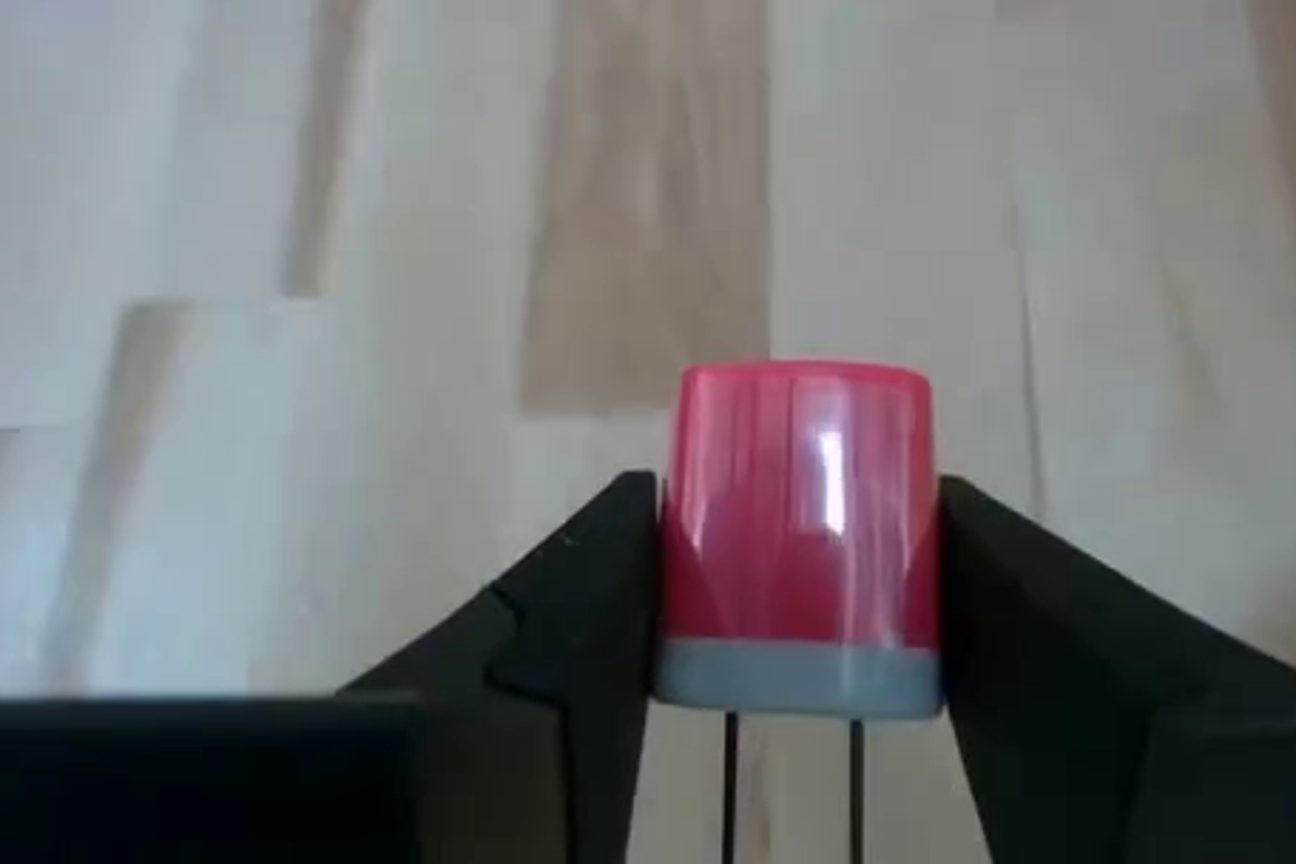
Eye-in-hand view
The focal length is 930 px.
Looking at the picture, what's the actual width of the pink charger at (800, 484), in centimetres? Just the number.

2.7

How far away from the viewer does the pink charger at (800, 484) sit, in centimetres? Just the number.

9.0

